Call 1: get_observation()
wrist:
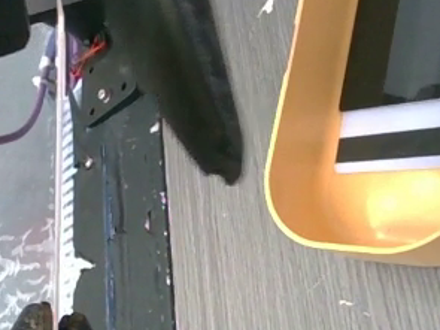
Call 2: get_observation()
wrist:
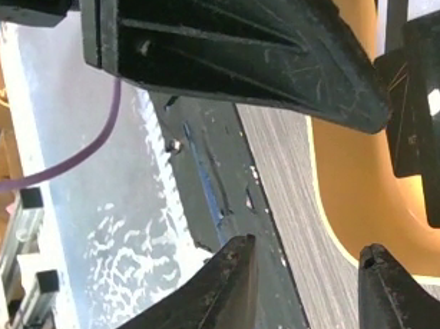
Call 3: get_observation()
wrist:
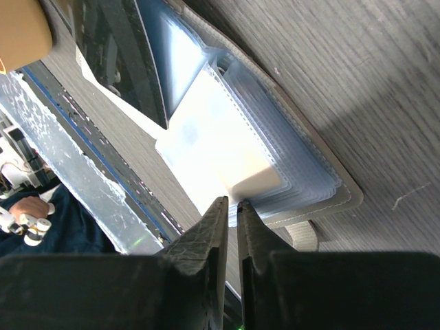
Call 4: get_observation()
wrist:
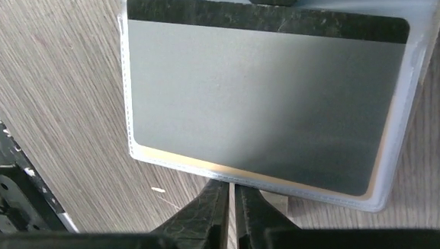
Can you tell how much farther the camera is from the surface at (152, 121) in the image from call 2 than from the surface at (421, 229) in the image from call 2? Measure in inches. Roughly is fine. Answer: 10
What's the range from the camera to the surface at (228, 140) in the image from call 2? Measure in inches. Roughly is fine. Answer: 16
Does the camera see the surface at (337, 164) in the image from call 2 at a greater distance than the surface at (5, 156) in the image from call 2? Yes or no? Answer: No.
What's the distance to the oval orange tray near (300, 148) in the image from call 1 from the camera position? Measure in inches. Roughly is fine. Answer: 13
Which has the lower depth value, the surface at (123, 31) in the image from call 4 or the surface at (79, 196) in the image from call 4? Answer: surface at (123, 31) in the image from call 4
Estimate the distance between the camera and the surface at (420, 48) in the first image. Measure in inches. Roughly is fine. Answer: 13
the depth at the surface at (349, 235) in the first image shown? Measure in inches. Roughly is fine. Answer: 13
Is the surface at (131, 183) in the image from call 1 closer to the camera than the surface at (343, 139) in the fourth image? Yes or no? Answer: No.
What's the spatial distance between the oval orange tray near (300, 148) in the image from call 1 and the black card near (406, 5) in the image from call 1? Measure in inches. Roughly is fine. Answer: 3
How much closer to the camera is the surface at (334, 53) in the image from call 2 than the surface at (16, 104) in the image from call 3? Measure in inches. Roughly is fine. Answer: 15
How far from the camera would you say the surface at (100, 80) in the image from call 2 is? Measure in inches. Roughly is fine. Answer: 24
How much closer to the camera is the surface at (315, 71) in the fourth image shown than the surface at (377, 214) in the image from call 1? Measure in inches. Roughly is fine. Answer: 9
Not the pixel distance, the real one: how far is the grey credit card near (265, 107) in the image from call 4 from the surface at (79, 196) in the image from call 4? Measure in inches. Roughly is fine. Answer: 7
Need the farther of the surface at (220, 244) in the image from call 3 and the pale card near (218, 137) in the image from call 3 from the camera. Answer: pale card near (218, 137) in the image from call 3
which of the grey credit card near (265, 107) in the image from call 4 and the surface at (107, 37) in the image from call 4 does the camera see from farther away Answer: surface at (107, 37) in the image from call 4
